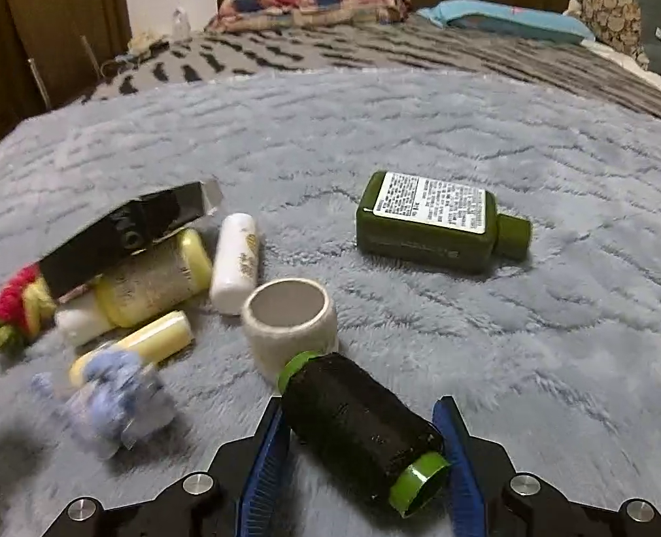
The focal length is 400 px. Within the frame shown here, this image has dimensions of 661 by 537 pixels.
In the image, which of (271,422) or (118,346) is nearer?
(271,422)

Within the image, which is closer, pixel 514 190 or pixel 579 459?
pixel 579 459

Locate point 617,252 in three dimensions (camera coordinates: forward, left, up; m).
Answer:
(0.182, -0.159, 0.013)

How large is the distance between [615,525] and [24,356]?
249 millimetres

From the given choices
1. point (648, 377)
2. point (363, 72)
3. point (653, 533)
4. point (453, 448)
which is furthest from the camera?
point (363, 72)

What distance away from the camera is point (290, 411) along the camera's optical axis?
11.2 centimetres

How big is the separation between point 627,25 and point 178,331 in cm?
159.0

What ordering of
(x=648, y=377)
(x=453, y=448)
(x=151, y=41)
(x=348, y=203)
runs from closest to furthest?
(x=453, y=448) → (x=648, y=377) → (x=348, y=203) → (x=151, y=41)

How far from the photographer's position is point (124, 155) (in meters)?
0.355

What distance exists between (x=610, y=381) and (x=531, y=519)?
9.1 cm

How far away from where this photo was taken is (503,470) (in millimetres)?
78

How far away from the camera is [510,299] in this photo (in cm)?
16.2

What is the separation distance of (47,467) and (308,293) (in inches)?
5.11

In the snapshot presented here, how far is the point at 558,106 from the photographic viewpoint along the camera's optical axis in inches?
15.34

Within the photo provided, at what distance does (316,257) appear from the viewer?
0.646 feet

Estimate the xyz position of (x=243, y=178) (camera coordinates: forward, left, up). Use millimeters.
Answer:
(277, 62, 65)

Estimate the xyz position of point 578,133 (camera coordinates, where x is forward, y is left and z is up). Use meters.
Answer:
(0.324, -0.238, 0.139)

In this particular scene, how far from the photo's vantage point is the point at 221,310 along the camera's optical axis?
16.7cm

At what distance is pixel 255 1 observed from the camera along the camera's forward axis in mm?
1163

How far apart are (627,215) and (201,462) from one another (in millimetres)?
279

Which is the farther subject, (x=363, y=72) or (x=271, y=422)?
(x=363, y=72)

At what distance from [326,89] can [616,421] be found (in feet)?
1.426

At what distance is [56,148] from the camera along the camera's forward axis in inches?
16.49
